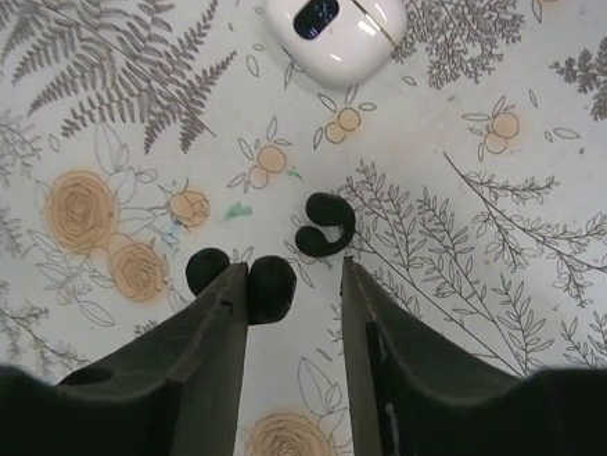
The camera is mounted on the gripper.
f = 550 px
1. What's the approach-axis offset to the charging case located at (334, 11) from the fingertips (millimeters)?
102
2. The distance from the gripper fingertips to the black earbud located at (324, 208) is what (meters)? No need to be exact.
0.07
